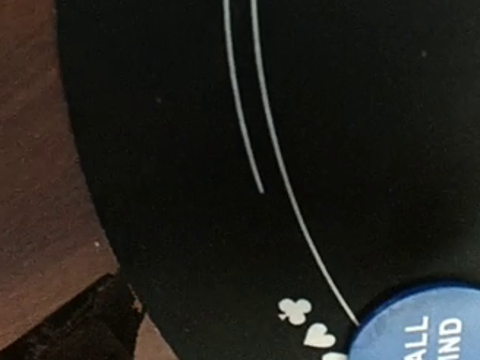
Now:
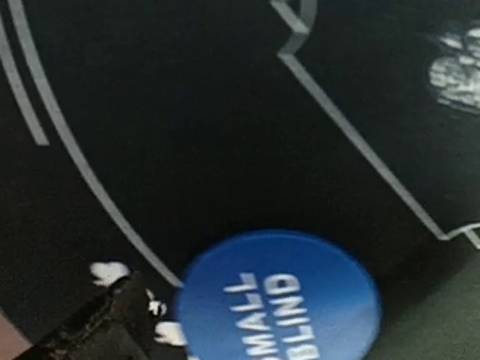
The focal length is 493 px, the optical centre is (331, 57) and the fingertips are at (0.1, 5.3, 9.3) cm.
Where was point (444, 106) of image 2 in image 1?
out of view
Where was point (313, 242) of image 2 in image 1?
out of view
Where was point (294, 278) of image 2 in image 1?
[460, 323]
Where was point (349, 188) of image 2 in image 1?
out of view
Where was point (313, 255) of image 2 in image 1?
out of view
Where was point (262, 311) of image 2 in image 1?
[425, 348]
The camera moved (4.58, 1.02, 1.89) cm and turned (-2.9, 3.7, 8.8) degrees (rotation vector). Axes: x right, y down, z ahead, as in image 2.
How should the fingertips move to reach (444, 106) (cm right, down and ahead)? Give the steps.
Same point in image 1: out of view, so can't triangulate
Depth by eye: about 10.6 cm
Right of the camera = (x - centre x) * depth / focal length = (444 - 331) * 10.6 / 493 = 2.4 cm
Down from the camera = (y - centre y) * depth / focal length = (106 - 57) * 10.6 / 493 = 1.1 cm
Offset = (right, down, depth) - fingertips = (2.4, 1.1, 10.6) - (0.1, 5.3, 9.3) = (2.3, -4.2, 1.3) cm
Between the fingers? no
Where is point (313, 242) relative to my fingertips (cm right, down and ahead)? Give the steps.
Same point in image 1: out of view, so can't triangulate
Depth by eye: about 10.4 cm
Right of the camera: about -0.4 cm
Down from the camera: about 4.1 cm
Offset = (right, down, depth) - fingertips = (-0.4, 4.1, 10.4) - (0.1, 5.3, 9.3) = (-0.5, -1.2, 1.1) cm
Between the fingers? maybe
